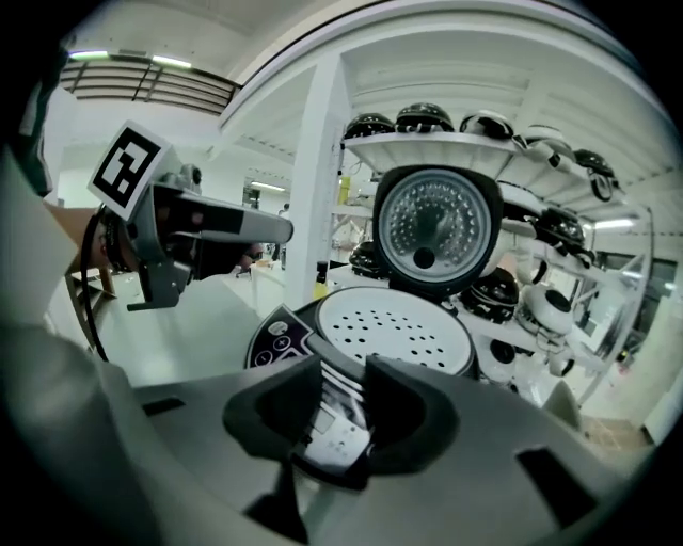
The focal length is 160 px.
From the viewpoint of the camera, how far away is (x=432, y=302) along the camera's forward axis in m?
0.32

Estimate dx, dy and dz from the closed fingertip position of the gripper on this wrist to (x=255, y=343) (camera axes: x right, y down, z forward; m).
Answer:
(-0.074, 0.013, 0.029)

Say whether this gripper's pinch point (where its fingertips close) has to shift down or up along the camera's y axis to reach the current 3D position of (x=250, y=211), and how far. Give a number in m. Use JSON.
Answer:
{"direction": "up", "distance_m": 0.100}

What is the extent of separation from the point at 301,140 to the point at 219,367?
5.862 ft

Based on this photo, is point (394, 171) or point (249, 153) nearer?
point (394, 171)

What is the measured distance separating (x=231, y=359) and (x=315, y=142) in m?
1.74

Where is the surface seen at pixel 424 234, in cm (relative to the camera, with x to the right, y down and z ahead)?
(17.3, -8.5, 31.1)

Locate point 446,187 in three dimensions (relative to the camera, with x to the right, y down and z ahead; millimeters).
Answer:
(200, -167, 254)

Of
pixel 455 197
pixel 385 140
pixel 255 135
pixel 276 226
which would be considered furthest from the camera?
pixel 255 135

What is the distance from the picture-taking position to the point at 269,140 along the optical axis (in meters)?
2.37

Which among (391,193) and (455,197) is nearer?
(455,197)

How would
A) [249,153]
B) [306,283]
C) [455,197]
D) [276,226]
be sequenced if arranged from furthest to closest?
[249,153], [306,283], [455,197], [276,226]

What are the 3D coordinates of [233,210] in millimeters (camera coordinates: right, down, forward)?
(-79, -47, 100)

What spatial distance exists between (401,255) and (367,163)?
3.586 feet

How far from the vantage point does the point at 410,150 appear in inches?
30.01

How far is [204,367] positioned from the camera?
0.95m

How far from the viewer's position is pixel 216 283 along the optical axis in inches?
92.41

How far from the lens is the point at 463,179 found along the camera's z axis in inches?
8.96

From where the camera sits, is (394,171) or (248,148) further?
(248,148)

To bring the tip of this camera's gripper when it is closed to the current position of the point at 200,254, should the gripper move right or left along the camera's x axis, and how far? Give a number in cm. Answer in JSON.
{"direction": "left", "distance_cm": 15.3}

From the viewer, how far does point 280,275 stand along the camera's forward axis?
1650 millimetres

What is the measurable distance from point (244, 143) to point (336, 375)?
12.054ft

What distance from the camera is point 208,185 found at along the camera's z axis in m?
2.84

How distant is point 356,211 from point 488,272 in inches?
27.91

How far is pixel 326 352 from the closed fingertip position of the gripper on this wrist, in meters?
0.03

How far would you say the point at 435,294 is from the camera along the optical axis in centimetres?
31.5

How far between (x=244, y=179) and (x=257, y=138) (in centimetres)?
171.7
